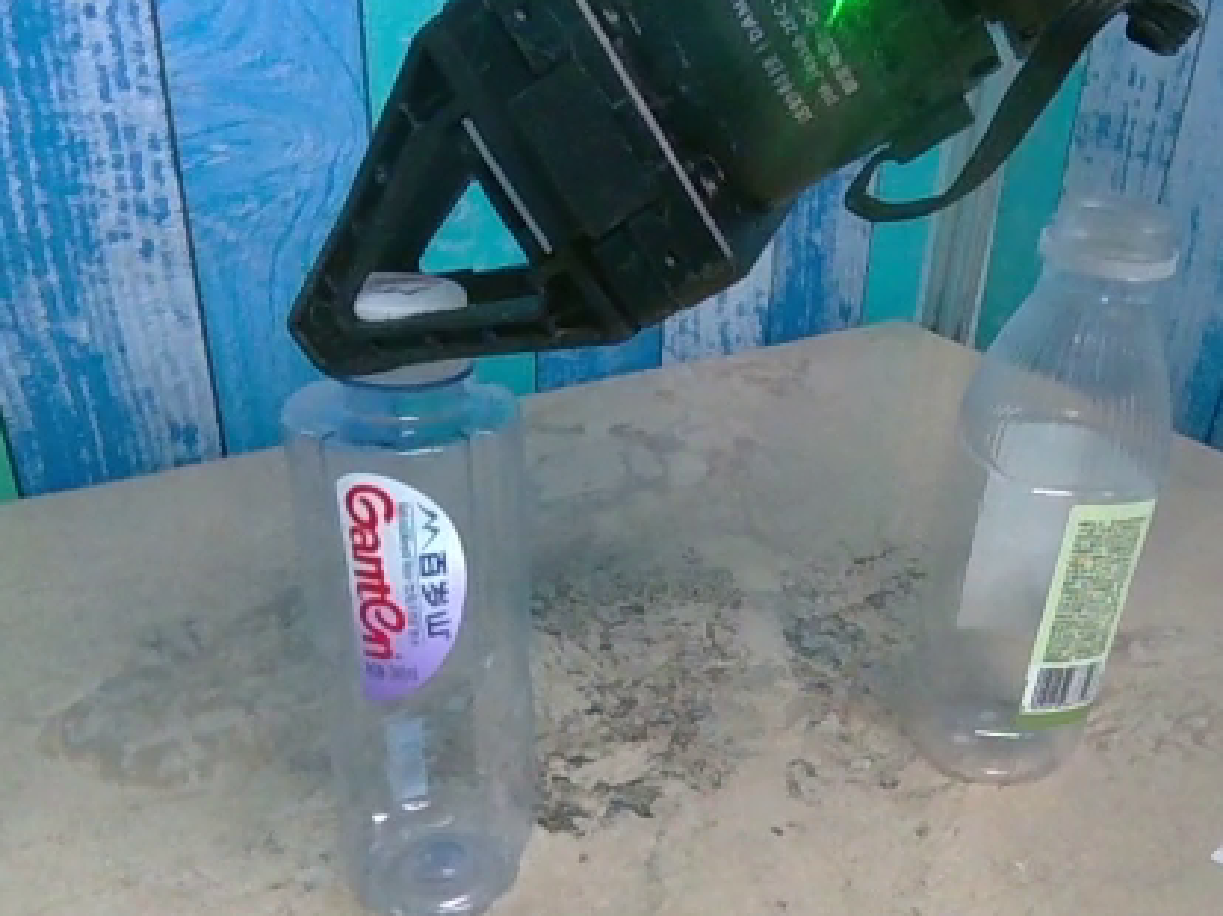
Would a person facing the camera need to reach to their left to get the green-yellow label at [1100, 548]?
Answer: yes
What sign is the green-yellow label at [1100, 548]'s horizontal offset from centre if rightward counts as positive, positive or negative?
Answer: positive
Is the statement that the white cap at [1121, 237] outsizes the plain bottle at [1062, 444] in real life untrue?
Answer: yes
If a printer prints this photo starting from its top edge, which of the green-yellow label at [1100, 548] or the white cap at [1121, 237] gets printed first?
Answer: the white cap
Would someone be mistaken to describe the white cap at [1121, 237] as smaller than the plain bottle at [1062, 444]?
Answer: no
